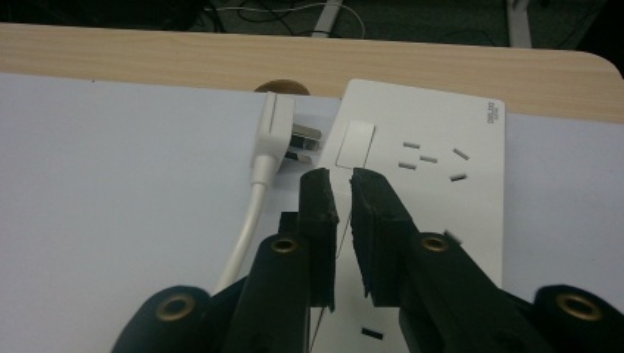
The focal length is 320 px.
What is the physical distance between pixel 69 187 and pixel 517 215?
0.257 metres

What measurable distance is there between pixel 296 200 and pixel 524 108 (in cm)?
18.1

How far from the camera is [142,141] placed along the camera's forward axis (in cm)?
21.4

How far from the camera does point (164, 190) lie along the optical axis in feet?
0.623

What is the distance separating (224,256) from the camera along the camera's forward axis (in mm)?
163

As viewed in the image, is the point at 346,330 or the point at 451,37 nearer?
the point at 346,330

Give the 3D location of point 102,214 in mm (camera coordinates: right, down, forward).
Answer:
(-121, 22, 184)

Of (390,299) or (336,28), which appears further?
(336,28)

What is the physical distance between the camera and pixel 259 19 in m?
1.473

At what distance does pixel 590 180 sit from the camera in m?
0.168

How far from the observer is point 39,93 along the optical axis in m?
0.254

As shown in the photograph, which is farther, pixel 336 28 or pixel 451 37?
pixel 336 28

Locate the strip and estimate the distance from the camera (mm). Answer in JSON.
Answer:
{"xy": [433, 168], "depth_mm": 151}

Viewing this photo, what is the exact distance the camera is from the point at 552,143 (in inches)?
7.20

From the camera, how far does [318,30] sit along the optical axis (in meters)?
1.343

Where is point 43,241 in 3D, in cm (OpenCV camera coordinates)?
(-15.0, 3.7, 17.8)

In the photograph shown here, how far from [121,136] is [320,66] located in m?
0.162

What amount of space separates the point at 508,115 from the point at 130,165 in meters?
0.240
